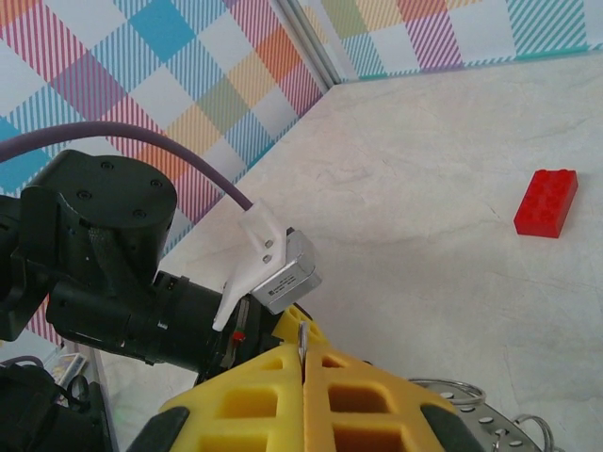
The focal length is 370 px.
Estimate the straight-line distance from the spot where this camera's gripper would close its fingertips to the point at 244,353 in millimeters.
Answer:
149

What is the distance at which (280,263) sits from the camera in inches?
8.46

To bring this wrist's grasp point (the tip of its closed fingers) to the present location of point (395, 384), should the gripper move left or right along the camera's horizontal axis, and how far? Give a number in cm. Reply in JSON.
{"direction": "right", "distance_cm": 1.7}

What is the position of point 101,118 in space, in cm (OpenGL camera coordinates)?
(-35.0, 19.5, -65.8)

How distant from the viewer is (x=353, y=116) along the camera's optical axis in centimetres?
67.6

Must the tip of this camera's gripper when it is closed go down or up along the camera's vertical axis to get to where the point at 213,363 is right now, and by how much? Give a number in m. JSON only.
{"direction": "down", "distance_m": 0.049}

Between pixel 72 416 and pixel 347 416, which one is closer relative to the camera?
pixel 347 416

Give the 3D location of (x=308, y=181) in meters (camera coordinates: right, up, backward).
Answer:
(0.019, 0.075, -0.607)

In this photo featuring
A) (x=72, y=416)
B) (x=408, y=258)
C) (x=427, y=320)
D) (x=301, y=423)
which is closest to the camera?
(x=301, y=423)

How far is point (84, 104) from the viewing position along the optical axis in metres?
0.640

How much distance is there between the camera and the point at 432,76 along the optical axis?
2.013ft

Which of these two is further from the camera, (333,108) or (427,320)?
(333,108)

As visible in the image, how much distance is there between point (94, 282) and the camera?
20.6cm

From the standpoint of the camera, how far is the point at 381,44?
2.327 ft

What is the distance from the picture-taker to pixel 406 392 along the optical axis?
0.068 metres

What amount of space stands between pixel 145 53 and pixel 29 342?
22.69 inches

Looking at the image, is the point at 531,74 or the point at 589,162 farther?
the point at 531,74

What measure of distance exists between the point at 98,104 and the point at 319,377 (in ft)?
2.371

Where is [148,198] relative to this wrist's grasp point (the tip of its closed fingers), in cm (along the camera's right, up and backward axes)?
(-8.3, 5.1, -10.9)

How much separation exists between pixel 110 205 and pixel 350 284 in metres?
0.276

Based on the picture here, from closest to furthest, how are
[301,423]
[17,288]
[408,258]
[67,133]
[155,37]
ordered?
[301,423]
[67,133]
[17,288]
[408,258]
[155,37]

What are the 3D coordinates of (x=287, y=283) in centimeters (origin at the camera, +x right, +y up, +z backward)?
(-0.5, -3.4, -22.0)

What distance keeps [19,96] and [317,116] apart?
0.520m

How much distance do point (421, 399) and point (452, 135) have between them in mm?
479

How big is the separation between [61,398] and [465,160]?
64.9cm

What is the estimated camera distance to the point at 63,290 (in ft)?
0.717

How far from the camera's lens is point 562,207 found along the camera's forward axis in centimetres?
30.8
